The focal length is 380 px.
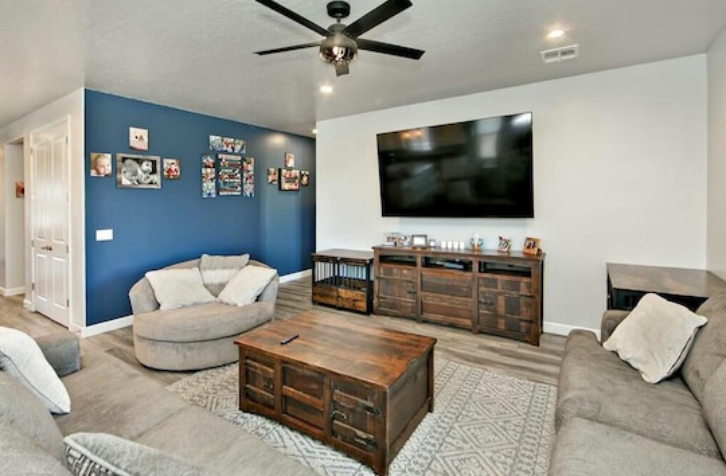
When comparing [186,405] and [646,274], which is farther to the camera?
[646,274]

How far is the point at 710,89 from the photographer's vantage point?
10.6 feet

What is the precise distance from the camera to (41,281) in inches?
195

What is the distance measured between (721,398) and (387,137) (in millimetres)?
3939

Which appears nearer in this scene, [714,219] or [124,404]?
[124,404]

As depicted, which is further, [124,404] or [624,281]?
[624,281]

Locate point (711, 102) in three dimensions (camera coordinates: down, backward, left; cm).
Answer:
(-114, -320, -296)

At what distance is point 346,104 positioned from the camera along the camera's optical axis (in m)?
4.86

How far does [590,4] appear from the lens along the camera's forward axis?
2.48 meters

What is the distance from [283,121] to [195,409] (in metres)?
4.81

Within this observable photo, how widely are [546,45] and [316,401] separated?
10.6 ft

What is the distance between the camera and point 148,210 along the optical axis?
465 centimetres

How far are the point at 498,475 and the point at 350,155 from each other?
4.40 m

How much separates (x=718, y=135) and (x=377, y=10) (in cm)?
304

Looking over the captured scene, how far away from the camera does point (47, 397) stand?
1636 millimetres

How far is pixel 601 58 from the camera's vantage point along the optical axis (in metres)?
3.40

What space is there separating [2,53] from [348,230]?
3949 mm

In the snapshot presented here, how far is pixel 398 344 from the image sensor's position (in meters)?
2.43

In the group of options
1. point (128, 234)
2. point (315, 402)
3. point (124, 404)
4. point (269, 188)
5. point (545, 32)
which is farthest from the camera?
point (269, 188)

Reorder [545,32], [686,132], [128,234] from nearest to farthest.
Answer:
[545,32]
[686,132]
[128,234]

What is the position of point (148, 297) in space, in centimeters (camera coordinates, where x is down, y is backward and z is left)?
(55, -347, 197)

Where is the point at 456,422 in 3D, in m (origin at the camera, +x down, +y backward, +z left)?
(1.20, -2.43, -0.61)

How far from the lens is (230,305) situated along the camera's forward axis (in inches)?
140
